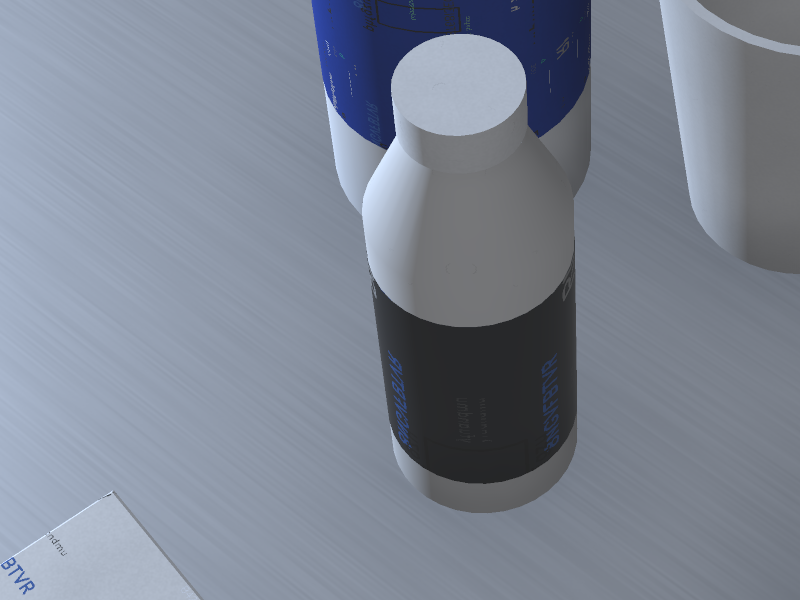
Q1. Check if the surface at (784, 33) is closer to camera than the bottle at (473, 281). (yes/no)
A1. No.

Q2. Check if the surface at (458, 62) is closer to camera than the surface at (791, 251). (yes/no)
A2. Yes.

Q3. Depth estimate for the surface at (517, 465), please. [centimeters] Answer in a sentence.
A3. The camera is 59 cm from the surface at (517, 465).

